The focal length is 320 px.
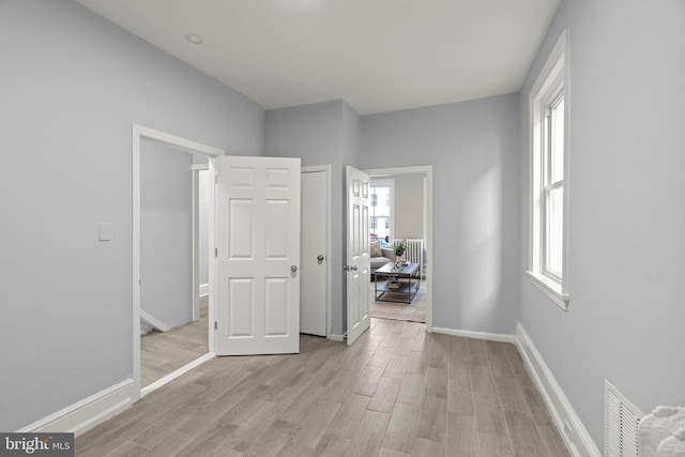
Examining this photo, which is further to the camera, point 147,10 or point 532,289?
point 532,289

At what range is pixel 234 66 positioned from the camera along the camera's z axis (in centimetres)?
299

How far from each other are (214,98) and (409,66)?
6.36 ft

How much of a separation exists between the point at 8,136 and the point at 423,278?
22.6ft

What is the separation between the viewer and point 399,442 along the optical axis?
6.54 ft

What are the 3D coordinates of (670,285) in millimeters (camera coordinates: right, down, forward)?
(1064, 184, 1044)

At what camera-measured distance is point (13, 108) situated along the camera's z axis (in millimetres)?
1800

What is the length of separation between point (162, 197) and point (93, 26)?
2.27 m

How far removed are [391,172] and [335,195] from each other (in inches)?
36.2

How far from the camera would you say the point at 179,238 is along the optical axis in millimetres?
4344

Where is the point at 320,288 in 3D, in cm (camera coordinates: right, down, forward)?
(-26, 72, 386)

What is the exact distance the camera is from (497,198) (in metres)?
3.68

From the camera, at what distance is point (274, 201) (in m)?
3.40

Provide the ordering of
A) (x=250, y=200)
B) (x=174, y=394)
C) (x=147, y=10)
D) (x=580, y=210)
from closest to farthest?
1. (x=580, y=210)
2. (x=147, y=10)
3. (x=174, y=394)
4. (x=250, y=200)

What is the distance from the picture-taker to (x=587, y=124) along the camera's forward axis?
5.57 feet

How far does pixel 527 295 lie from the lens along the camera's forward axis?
318cm

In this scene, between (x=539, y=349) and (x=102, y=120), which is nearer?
(x=102, y=120)

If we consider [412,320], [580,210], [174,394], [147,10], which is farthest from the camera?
[412,320]

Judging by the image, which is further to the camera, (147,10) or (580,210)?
(147,10)

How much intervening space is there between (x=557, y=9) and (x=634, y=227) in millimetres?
1768

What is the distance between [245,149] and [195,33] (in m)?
1.42

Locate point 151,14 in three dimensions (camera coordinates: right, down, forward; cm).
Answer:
(-132, -148, 222)

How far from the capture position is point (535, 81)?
8.99ft
